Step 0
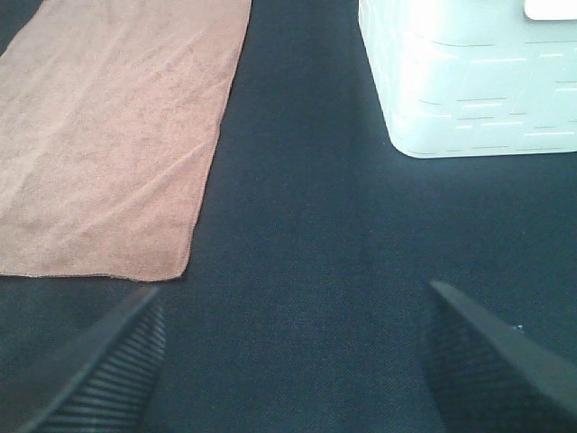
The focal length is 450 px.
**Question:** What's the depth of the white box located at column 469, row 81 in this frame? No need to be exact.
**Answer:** 40 centimeters

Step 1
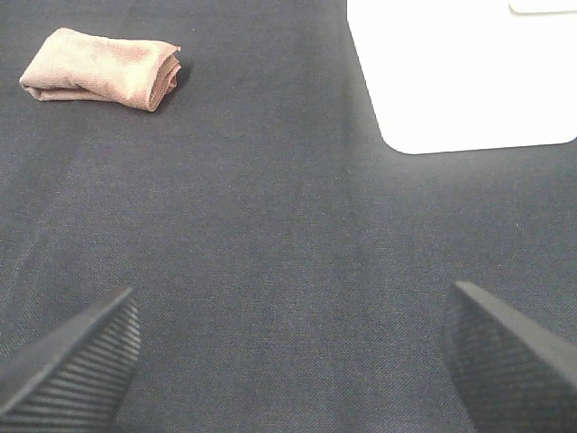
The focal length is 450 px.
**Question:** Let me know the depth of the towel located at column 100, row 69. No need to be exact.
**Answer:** 52 centimeters

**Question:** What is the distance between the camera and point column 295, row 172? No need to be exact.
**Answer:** 46 centimeters

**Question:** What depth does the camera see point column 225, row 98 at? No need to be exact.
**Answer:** 53 centimeters

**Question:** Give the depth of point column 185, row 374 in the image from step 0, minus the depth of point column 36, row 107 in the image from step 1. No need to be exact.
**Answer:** -19 centimeters

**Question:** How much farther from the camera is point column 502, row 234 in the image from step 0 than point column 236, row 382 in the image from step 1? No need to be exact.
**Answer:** 8 centimeters

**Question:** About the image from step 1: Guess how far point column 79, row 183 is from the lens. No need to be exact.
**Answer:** 45 centimeters

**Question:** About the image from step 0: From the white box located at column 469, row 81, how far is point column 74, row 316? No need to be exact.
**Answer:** 39 centimeters

